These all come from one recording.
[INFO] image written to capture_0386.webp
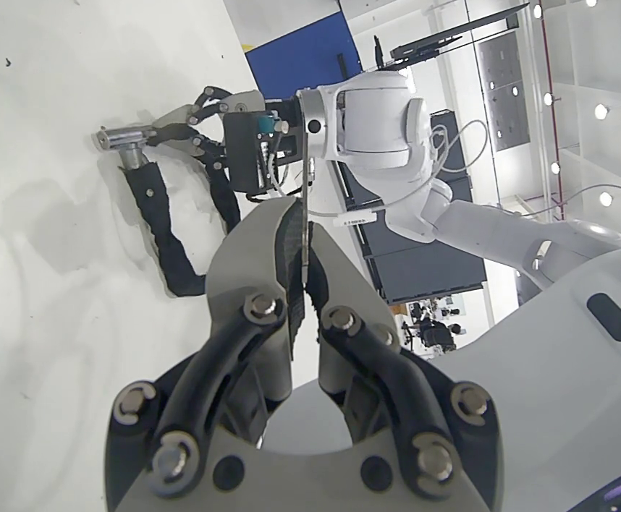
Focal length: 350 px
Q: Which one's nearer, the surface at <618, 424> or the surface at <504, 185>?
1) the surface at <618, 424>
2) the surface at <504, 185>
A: 1
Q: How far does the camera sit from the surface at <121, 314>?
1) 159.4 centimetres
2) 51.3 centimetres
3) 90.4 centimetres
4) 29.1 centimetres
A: 4
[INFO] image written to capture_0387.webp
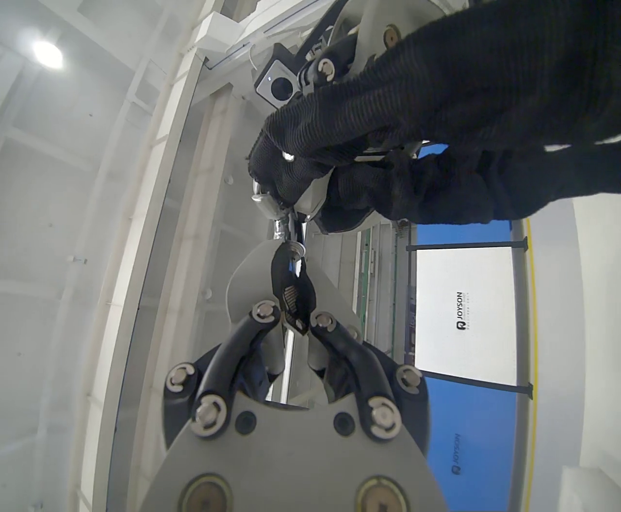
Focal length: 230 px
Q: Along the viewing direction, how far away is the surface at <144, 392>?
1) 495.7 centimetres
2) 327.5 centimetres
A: 2
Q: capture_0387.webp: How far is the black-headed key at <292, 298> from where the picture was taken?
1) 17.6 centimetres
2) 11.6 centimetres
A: 2
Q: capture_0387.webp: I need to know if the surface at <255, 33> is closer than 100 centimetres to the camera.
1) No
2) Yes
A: 1
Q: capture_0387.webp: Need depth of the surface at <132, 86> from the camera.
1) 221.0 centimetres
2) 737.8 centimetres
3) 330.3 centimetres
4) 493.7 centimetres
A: 3
